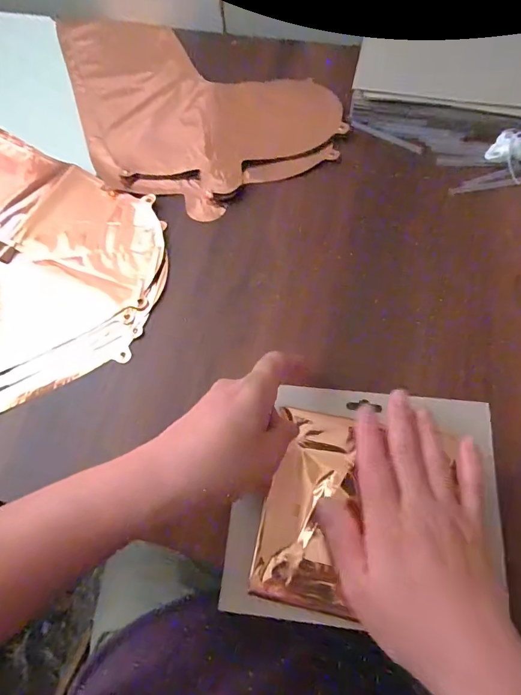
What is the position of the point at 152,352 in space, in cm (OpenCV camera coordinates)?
(-9.5, 0.4, 36.3)

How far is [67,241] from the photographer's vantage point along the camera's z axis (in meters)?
0.41

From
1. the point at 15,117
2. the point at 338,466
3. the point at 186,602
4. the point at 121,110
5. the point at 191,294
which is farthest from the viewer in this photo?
the point at 15,117

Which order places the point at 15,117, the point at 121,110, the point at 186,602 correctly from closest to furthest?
the point at 186,602 < the point at 121,110 < the point at 15,117

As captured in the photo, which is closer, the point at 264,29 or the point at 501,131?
the point at 501,131

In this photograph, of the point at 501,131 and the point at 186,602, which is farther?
the point at 501,131

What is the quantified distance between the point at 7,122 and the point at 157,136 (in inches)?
13.52

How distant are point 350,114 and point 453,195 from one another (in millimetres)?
138

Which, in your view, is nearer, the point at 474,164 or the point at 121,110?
the point at 474,164

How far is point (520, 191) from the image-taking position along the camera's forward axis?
398 mm

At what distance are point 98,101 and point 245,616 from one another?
541mm

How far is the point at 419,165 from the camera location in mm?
423

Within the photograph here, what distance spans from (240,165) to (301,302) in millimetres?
166

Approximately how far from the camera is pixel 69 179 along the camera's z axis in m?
0.43

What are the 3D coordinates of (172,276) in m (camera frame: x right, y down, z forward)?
(-0.082, -0.067, 0.387)

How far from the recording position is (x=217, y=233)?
0.41 m

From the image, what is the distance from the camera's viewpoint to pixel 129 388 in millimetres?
355

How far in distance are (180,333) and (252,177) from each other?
0.598 feet

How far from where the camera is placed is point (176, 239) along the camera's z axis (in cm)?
40.2

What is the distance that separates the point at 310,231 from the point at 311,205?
2.9 cm

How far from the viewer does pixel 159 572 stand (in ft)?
0.76

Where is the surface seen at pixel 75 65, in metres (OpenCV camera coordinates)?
(-0.230, -0.351, 0.513)

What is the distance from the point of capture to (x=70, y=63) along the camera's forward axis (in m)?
0.52
